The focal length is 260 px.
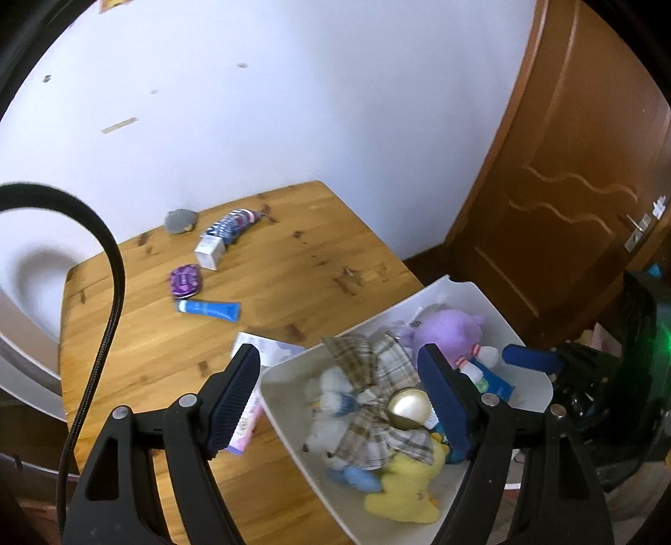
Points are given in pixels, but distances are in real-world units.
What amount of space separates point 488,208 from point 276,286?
114.2 cm

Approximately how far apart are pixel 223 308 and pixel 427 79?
719 mm

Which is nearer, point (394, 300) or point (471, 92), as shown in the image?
point (394, 300)

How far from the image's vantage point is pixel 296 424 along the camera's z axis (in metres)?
0.231

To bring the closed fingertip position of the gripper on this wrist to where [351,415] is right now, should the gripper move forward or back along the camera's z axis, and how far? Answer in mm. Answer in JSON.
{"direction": "forward", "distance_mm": 102}

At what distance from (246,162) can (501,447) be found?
0.571m

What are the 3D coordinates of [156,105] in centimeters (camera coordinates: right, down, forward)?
(-30.6, -29.6, 27.7)

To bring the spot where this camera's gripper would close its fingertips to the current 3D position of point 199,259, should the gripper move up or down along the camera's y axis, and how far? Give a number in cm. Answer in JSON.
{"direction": "up", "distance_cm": 7.1}

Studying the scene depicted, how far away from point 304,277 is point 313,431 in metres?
0.252

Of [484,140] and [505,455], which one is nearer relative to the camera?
[505,455]

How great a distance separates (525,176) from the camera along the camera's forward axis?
852mm

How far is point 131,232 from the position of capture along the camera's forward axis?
40.6cm

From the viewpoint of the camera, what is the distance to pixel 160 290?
35.9cm

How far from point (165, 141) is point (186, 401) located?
1.552 feet

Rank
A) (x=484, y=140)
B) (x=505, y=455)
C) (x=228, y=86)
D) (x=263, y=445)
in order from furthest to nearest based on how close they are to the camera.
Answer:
(x=484, y=140) > (x=228, y=86) > (x=263, y=445) > (x=505, y=455)

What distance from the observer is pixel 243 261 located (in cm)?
42.2

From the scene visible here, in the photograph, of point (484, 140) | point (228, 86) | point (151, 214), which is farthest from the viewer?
point (484, 140)

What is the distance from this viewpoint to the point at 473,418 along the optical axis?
0.064m

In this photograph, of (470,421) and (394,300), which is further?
(394,300)

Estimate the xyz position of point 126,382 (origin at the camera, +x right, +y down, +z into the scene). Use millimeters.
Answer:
(-303, 145, 254)

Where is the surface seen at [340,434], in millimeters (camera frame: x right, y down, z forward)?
(2, 146, 215)

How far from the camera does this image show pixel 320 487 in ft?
0.594

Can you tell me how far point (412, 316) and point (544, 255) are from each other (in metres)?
1.064

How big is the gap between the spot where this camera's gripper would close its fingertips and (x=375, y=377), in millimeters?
138

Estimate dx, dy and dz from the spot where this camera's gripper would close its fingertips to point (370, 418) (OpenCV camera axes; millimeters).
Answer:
(29, 90, 79)

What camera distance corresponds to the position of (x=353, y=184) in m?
0.698

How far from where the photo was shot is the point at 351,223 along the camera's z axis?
52.2 cm
